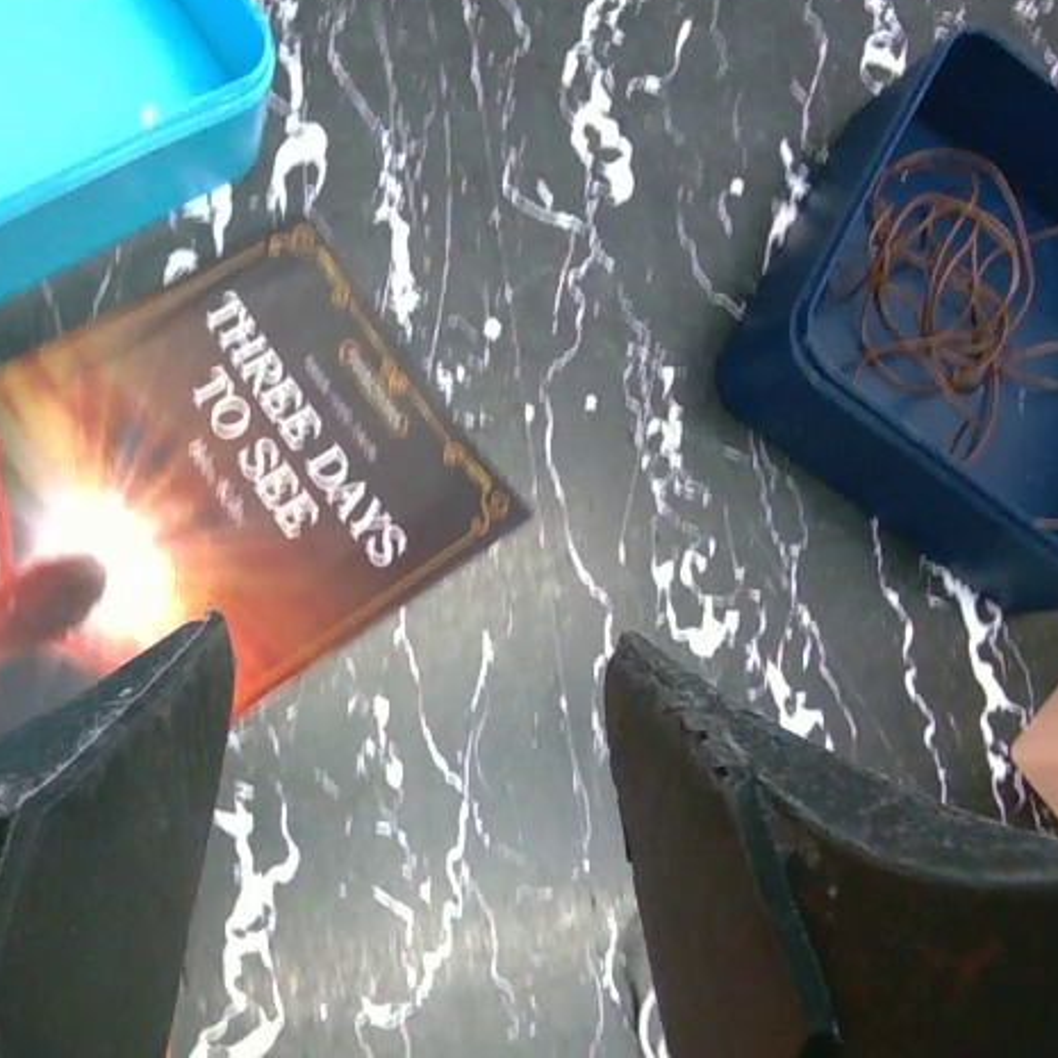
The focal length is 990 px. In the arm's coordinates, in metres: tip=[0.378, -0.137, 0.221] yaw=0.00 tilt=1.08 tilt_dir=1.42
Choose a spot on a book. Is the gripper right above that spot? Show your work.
Book: pixel (212, 460)
Going straight down, the gripper lands at: (270, 675)
Gap right in the image ≈ -0.021 m
Gap up in the image ≈ 0.074 m
Image right, in the arm's axes = (cos(yaw), sin(yaw)) = (cos(0.00), sin(0.00)) = (1.000, 0.000)
Image up, in the arm's axes = (-sin(yaw), cos(yaw)) = (0.000, 1.000)
Move = gap right × image right + gap up × image up = -0.021 × (1.000, 0.000) + 0.074 × (0.000, 1.000) = (-0.021, 0.074) m
Target = tip + move = (0.378, -0.137) + (-0.021, 0.074) = (0.357, -0.063) m
Length of the move = √((-0.021)² + 0.074²) = 0.077 m
Lined up (within 0.02 m)? 0.077 ≥ 0.02, so no
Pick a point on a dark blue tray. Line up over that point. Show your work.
Dark blue tray: pixel (868, 433)
Going straight down, the gripper lands at: (270, 675)
Gap right in the image ≈ 0.218 m
Gap up in the image ≈ 0.091 m
Image right, in the arm's axes = (cos(yaw), sin(yaw)) = (cos(0.00), sin(0.00)) = (1.000, 0.000)
Image up, in the arm's axes = (-sin(yaw), cos(yaw)) = (0.000, 1.000)
Move = gap right × image right + gap up × image up = 0.218 × (1.000, 0.000) + 0.091 × (0.000, 1.000) = (0.218, 0.091) m
Target = tip + move = (0.378, -0.137) + (0.218, 0.091) = (0.596, -0.046) m
Length of the move = √(0.218² + 0.091²) = 0.236 m
Lined up before the move (within 0.02 m)? 0.236 ≥ 0.02, so no
